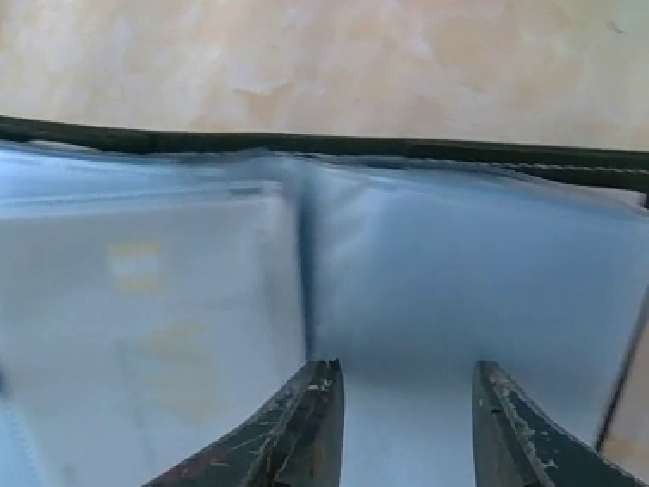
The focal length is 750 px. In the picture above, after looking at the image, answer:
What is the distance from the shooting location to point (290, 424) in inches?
4.19

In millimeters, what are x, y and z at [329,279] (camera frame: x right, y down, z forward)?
(1, 7, 137)

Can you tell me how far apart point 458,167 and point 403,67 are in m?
0.131

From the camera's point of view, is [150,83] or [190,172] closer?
[190,172]

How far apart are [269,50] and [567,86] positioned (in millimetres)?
121

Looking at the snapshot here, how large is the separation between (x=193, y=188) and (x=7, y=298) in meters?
0.040

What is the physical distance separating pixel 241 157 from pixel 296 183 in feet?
0.033

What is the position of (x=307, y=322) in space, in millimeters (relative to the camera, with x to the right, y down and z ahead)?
(-3, 15, 141)

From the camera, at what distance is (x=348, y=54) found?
26.8 cm

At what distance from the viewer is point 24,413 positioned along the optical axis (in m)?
0.150

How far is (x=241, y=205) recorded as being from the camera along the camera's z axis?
0.126m

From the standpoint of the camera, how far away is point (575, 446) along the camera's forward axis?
0.093m

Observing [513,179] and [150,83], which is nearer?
[513,179]

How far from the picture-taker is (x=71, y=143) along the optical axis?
0.129 m

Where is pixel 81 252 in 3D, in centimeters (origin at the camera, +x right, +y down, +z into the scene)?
(-4.0, 0.2, 13.1)

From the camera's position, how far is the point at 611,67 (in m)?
0.210

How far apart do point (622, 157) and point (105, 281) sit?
0.313 feet

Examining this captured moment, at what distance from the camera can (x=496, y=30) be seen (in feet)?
0.774

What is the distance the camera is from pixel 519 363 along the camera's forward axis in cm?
14.0

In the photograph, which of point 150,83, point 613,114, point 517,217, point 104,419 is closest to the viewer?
point 517,217

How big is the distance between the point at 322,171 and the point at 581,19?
0.132 m

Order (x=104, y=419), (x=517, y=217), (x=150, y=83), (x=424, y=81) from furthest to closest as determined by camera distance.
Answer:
(x=150, y=83) > (x=424, y=81) > (x=104, y=419) > (x=517, y=217)

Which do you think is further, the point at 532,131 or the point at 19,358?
the point at 532,131
